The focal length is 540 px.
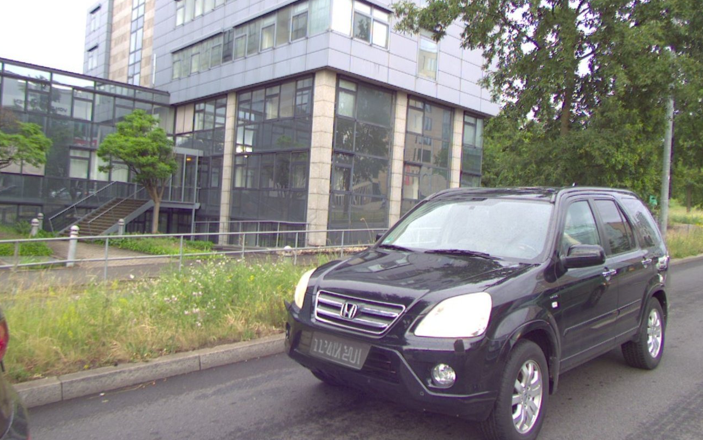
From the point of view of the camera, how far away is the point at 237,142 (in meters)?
29.0

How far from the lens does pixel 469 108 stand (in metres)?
31.8

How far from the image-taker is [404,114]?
91.3 feet

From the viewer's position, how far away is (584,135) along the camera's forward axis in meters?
13.1

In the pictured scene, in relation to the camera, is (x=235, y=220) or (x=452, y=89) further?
(x=452, y=89)

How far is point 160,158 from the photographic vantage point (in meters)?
26.0

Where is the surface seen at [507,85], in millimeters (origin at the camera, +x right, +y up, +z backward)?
(4197, 3547, -15376)

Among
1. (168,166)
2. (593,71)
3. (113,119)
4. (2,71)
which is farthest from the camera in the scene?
(113,119)

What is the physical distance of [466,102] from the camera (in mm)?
30577

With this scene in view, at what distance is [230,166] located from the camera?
2923cm

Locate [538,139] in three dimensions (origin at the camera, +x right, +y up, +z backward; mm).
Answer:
(4257, 1799, -13131)

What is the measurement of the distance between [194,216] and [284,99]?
8.86 meters

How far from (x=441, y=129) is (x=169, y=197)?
1748 cm

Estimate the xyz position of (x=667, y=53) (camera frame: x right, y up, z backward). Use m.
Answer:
(6.53, 3.34, -12.13)

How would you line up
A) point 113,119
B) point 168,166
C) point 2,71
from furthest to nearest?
point 113,119 → point 2,71 → point 168,166

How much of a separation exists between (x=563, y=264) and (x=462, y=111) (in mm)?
28334

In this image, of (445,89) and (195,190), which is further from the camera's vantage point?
(195,190)

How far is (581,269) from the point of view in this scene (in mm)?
4129

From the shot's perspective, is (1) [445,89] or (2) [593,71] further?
(1) [445,89]

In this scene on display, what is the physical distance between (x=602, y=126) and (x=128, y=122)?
69.7ft

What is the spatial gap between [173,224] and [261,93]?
10.8 metres

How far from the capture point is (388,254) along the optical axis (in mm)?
4329

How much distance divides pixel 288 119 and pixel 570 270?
2294cm
